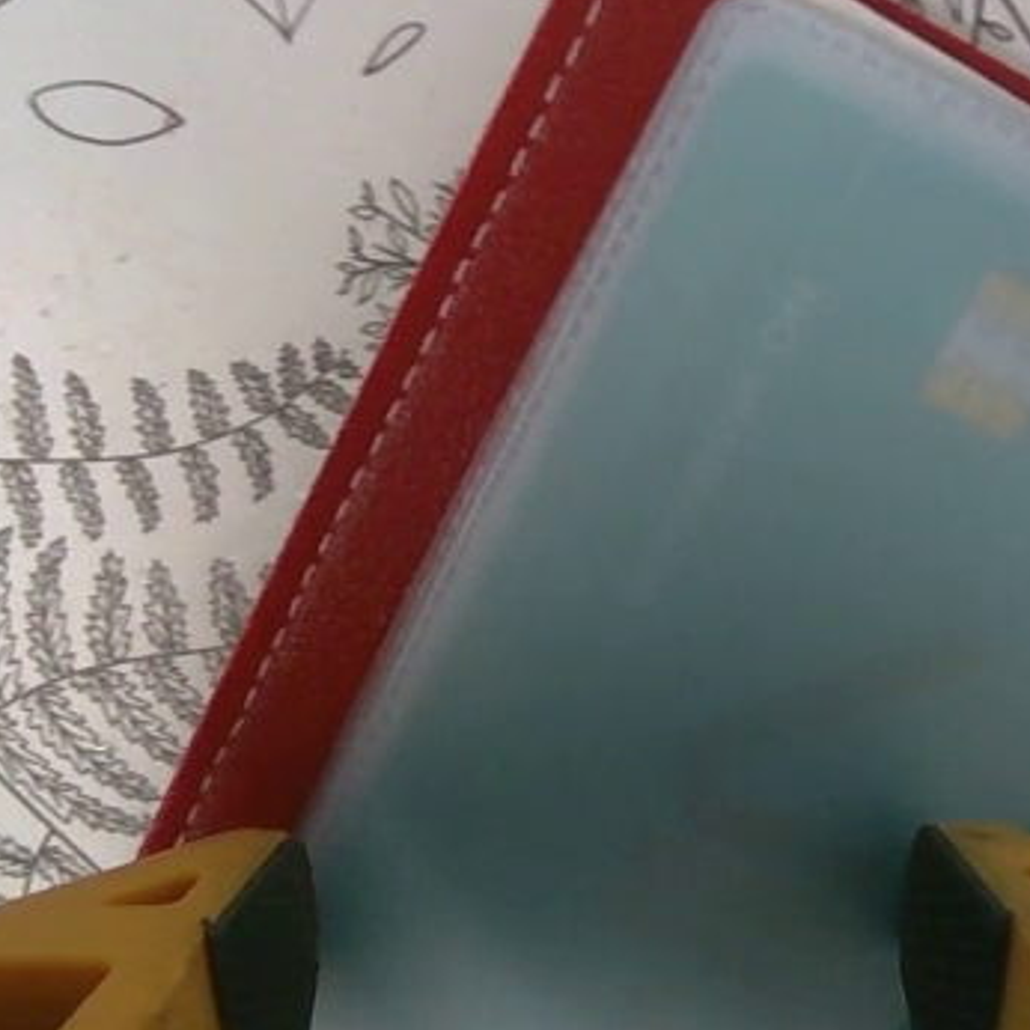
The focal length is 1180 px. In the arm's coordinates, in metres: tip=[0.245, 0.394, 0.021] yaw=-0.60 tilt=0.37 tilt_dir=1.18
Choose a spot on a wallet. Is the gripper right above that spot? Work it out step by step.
Wallet: pixel (430, 418)
Where the gripper would land: (616, 858)
Error right in the picture ≈ -0.015 m
Error up in the picture ≈ 0.037 m
Picture right, in the arm's axes = (cos(yaw), sin(yaw)) = (cos(-0.60), sin(-0.60)) = (0.825, -0.565)
Picture up, in the arm's axes = (-sin(yaw), cos(yaw)) = (0.565, 0.825)
Move = error right × picture right + error up × picture up = -0.015 × (0.825, -0.565) + 0.037 × (0.565, 0.825) = (0.009, 0.039) m
Goal = tip + move = (0.245, 0.394) + (0.009, 0.039) = (0.254, 0.433) m
Distance to move = √(0.009² + 0.039²) = 0.040 m
Lined up (within 0.02 m)? 0.040 ≥ 0.02, so no
